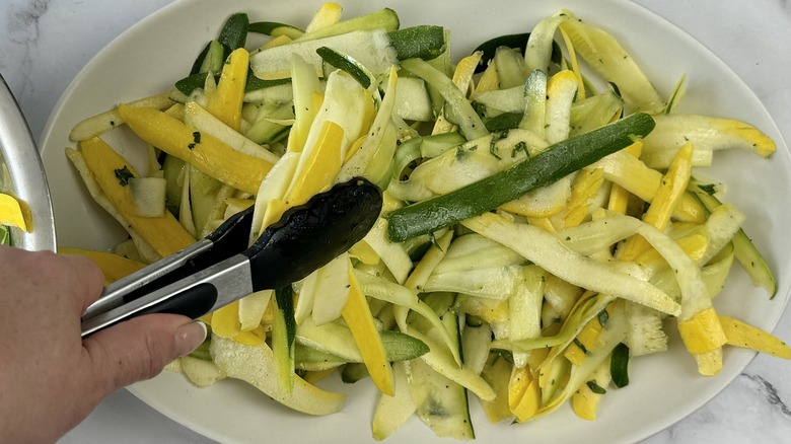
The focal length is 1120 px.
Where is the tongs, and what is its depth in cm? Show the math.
Pixel: (242, 261)
Edge pixels: (82, 321), (380, 204)
Size in the image = √((380 - 82)² + (321 - 204)²) = 320 px
Real size ≈ 14.3 cm
Depth = focal length × real size / size in the image = 1120 × 14.3 / 320 = 50.0 cm
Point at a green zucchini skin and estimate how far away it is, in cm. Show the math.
Pixel: (517, 179)
Edge pixels: (387, 234), (653, 121)
Size in the image = √((653 - 387)² + (234 - 121)²) = 289 px
Real size ≈ 15.5 cm
Depth = focal length × real size / size in the image = 1120 × 15.5 / 289 = 60.1 cm
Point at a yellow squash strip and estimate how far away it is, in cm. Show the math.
Pixel: (570, 262)
Edge pixels: (469, 219), (679, 310)
Size in the image = √((679 - 469)² + (310 - 219)²) = 229 px
Real size ≈ 12.5 cm
Depth = focal length × real size / size in the image = 1120 × 12.5 / 229 = 61.1 cm
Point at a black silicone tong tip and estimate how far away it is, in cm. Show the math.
Pixel: (314, 233)
Edge pixels: (253, 276), (378, 189)
Size in the image = √((378 - 253)² + (276 - 189)²) = 152 px
Real size ≈ 6.9 cm
Depth = focal length × real size / size in the image = 1120 × 6.9 / 152 = 50.8 cm
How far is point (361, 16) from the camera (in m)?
0.642
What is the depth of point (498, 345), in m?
0.633
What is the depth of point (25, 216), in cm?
54.0
